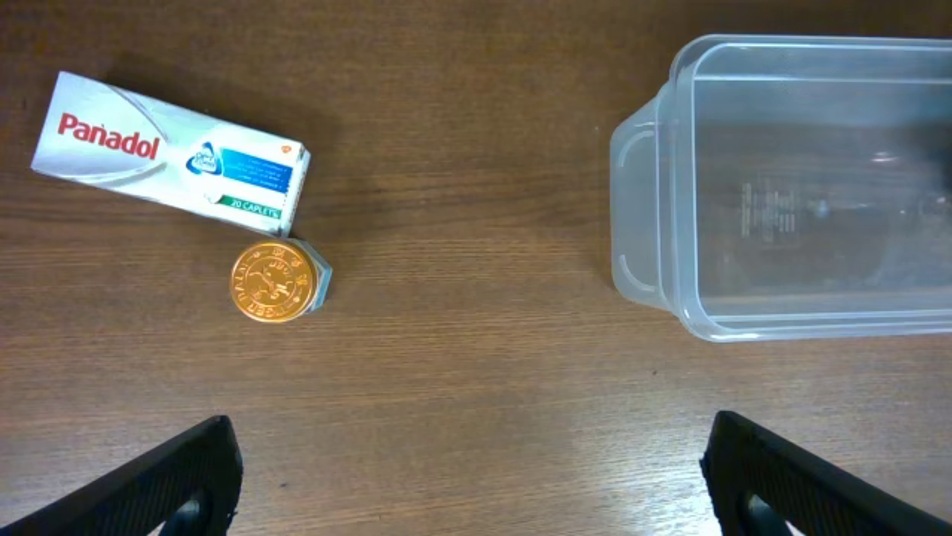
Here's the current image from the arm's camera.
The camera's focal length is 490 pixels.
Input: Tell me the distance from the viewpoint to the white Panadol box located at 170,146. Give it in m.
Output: Depth: 0.241 metres.
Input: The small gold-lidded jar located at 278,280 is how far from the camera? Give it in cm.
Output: About 22.5 centimetres from the camera.
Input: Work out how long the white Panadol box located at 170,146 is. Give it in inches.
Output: 4.9 inches end to end.
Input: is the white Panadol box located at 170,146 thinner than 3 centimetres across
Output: No.
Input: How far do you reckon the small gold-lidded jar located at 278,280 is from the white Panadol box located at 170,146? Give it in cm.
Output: Somewhere around 9.2 centimetres.
